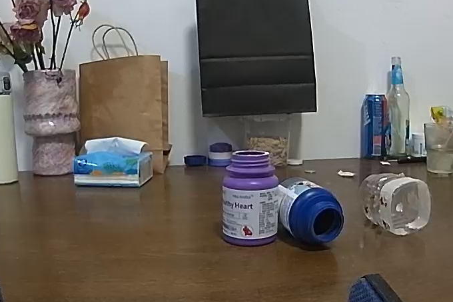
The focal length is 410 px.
Query: Check this for me: is the purple jar near (x=248, y=187) wider than 2.6 centimetres? Return a boolean.
Result: True
Query: Should the tissue box near (x=108, y=161) be slid right or left to be centred horizontally, assuming the camera doesn't move?
Result: Right
Query: Using the purple jar near (x=248, y=187) as the anchor, say whether the tissue box near (x=108, y=161) is right or left of it in the image.
Result: Left
Query: From where the camera sits, is the tissue box near (x=108, y=161) closer or farther than the purple jar near (x=248, y=187)?
Result: Farther
